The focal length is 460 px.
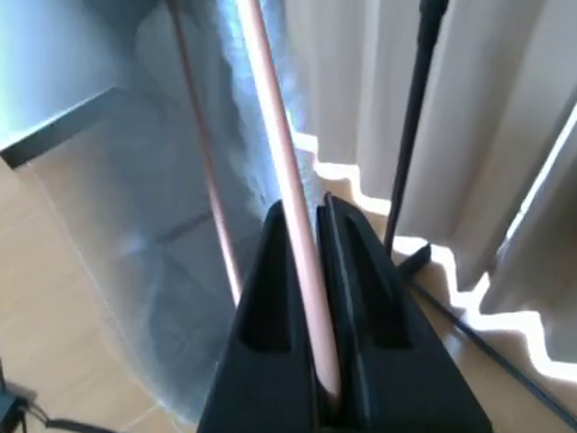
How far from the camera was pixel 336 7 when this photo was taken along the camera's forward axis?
928 mm

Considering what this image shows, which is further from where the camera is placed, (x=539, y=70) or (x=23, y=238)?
(x=23, y=238)

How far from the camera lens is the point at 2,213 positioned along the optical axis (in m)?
1.539

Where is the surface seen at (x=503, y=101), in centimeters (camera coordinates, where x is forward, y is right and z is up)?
(74.1, 34.7, 18.5)

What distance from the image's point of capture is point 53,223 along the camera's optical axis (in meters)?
1.484

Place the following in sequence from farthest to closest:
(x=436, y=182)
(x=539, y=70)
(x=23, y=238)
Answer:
1. (x=23, y=238)
2. (x=436, y=182)
3. (x=539, y=70)

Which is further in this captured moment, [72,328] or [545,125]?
[72,328]

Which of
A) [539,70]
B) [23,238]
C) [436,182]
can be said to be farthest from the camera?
[23,238]

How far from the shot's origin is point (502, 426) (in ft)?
3.268

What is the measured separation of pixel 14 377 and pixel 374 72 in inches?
47.46

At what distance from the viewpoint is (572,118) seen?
655mm

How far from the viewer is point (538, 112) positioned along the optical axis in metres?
0.715

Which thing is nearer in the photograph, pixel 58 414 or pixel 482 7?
pixel 482 7

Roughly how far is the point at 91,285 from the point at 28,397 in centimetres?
33.5

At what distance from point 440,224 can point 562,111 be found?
510 mm

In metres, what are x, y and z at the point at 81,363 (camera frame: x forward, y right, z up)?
(1.201, -0.556, -0.397)

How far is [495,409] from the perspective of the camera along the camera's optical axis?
1016 millimetres

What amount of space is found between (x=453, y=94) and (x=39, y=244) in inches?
50.87

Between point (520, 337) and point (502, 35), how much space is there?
735mm

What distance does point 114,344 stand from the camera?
1.216 meters

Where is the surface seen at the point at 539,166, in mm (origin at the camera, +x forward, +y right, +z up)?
(766, 421, 84)

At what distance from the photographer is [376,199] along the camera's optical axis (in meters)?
1.339

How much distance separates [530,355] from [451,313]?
0.643 feet
